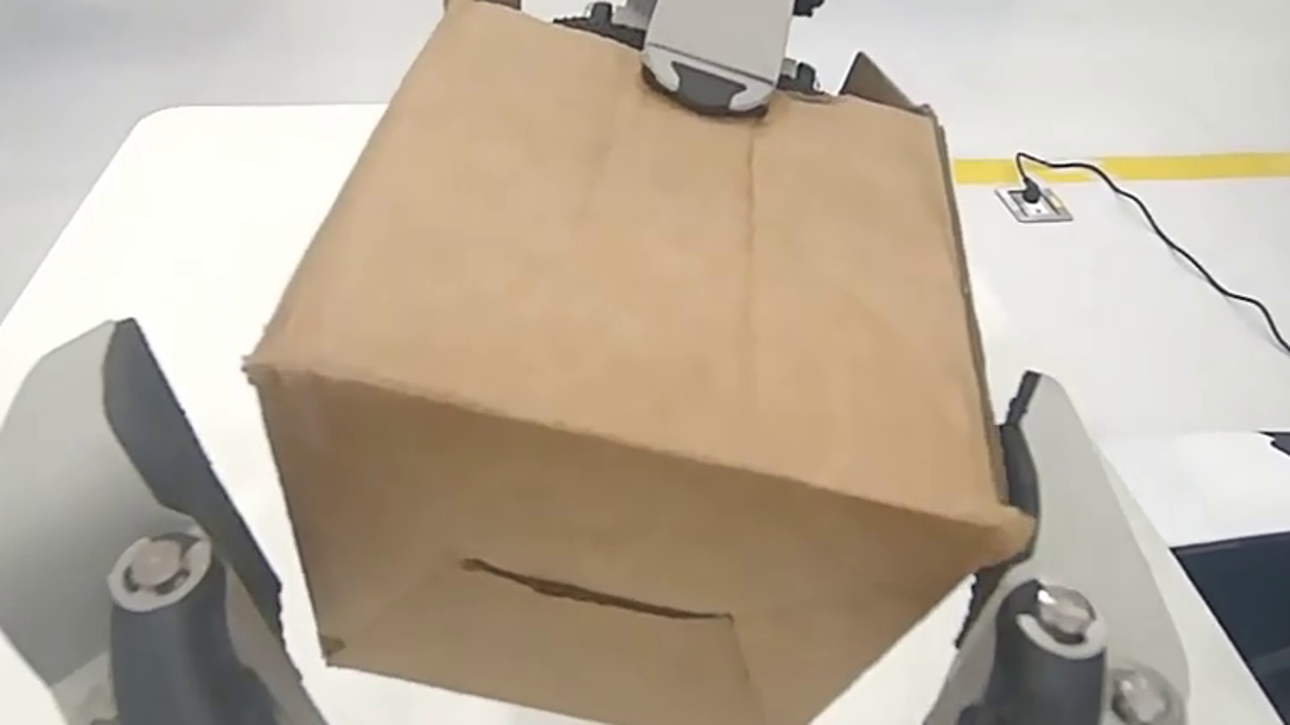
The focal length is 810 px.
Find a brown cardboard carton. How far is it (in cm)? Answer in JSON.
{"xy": [628, 420], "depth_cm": 8.6}
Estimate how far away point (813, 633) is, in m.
0.11
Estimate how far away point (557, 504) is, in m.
0.10
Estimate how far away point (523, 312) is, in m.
0.09
